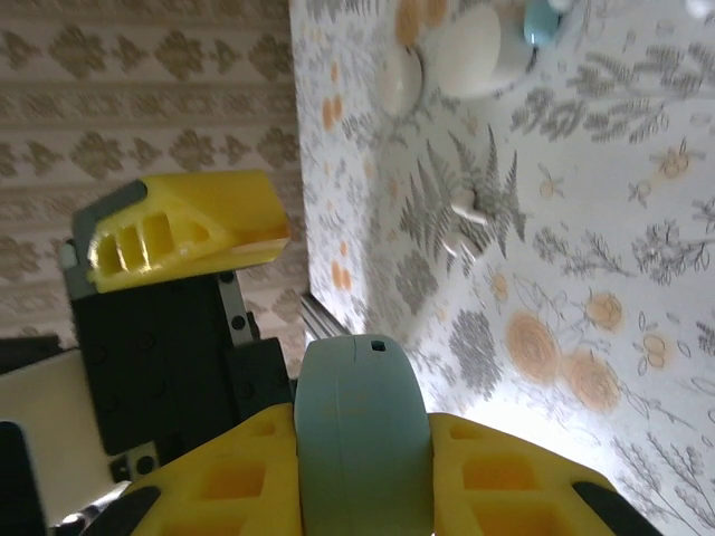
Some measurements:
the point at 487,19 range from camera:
208 millimeters
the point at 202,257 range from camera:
104 millimeters
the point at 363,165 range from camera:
443 millimeters
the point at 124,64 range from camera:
632 millimeters
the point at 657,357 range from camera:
178 millimeters
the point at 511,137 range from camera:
241 millimeters
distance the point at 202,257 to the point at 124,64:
679 millimeters
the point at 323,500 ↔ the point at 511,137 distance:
220 millimeters
